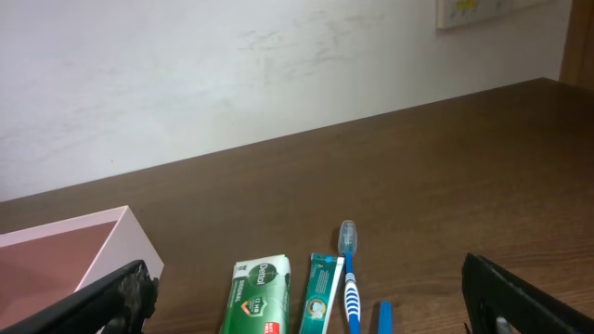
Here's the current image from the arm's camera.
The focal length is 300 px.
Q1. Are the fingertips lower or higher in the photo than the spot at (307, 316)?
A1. Higher

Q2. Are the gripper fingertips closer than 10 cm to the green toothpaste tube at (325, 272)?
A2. No

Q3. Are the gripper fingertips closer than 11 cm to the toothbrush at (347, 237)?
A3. No

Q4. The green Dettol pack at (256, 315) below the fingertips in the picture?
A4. Yes

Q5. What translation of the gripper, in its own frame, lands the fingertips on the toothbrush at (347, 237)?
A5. Right by 5.4 cm; down by 12.6 cm; forward by 18.1 cm

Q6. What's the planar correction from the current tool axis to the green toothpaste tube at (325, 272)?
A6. Right by 2.9 cm; down by 14.2 cm

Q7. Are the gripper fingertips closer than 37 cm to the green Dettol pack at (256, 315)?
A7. Yes

